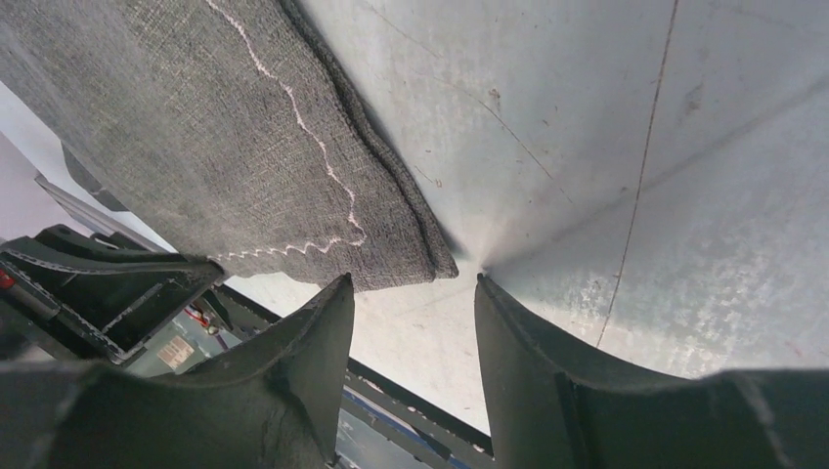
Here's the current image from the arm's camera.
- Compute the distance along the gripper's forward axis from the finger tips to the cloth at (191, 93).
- The forward offset of the cloth at (191, 93) from the gripper's fingertips along the gripper's pointing direction is 6.5 centimeters.
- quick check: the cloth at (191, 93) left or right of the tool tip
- Measured against the claw, the cloth at (191, 93) lies left.
